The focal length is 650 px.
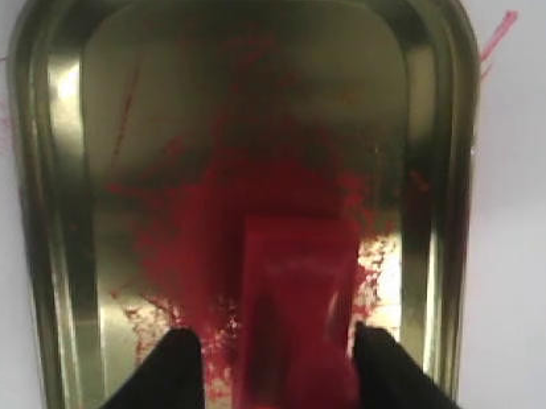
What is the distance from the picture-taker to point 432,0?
0.12 meters

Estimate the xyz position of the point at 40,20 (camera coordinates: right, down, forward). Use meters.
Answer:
(-0.042, -0.033, 0.118)

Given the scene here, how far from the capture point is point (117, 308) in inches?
5.46

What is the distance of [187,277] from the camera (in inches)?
5.41

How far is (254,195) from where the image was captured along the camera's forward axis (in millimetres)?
133

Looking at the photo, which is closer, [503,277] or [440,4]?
[440,4]

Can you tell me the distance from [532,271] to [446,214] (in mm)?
25

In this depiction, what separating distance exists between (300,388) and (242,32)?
67mm

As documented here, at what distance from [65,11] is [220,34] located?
1.11 inches

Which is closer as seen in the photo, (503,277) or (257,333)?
(257,333)

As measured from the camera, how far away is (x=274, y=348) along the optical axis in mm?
119

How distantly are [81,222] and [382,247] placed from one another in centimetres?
6.2

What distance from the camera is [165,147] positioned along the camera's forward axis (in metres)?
0.13

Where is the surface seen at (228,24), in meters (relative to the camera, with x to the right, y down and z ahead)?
(-0.009, -0.034, 0.123)

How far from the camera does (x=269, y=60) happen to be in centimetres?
12.6

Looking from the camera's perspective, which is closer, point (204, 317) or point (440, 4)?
point (440, 4)

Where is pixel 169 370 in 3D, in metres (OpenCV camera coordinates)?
(-0.017, 0.027, 0.108)

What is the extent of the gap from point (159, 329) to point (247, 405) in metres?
0.03

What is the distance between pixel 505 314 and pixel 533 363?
14 millimetres

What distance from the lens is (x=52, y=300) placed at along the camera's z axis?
0.444 ft

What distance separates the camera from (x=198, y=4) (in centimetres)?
12.2
